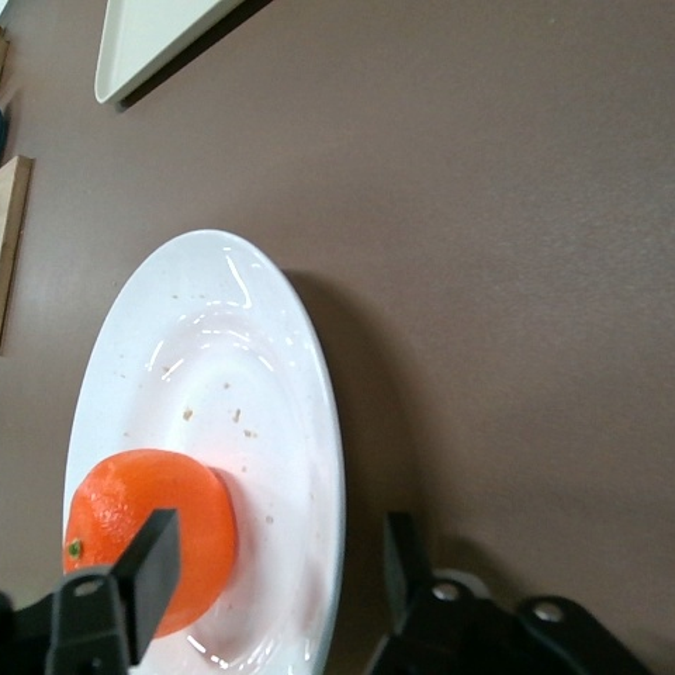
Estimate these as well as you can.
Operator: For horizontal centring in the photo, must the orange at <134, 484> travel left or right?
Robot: Right
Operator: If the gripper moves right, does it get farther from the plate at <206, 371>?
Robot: Yep
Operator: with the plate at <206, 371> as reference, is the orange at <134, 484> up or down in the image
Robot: Down
